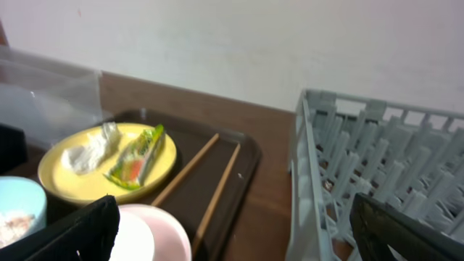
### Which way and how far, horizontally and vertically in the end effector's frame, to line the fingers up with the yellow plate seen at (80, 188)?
0.200 meters to the left, 0.130 meters down

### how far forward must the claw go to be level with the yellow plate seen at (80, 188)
0.176 meters

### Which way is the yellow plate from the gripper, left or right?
left

